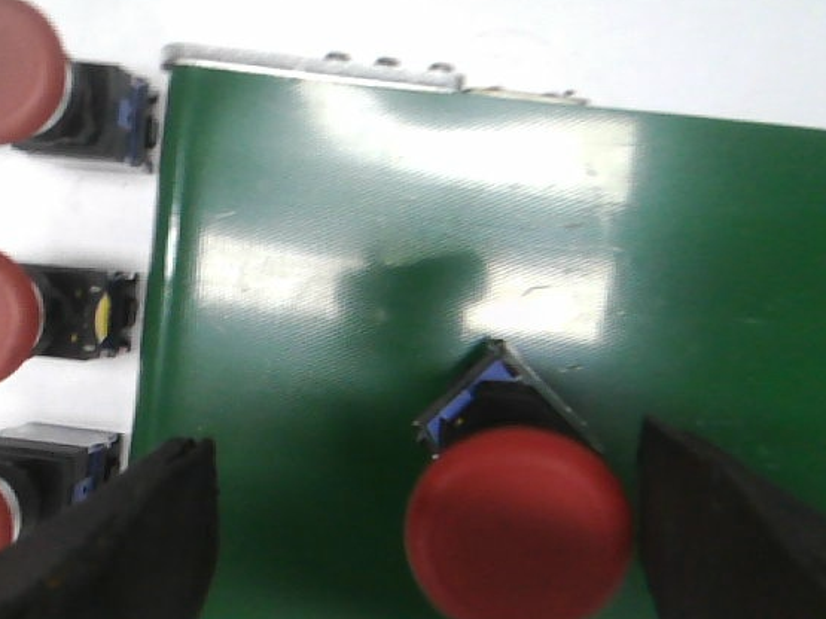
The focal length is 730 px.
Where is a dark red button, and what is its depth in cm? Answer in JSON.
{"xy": [520, 517], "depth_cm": 12.0}
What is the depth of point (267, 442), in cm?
19.6
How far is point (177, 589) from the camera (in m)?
0.101
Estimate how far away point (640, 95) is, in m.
0.257
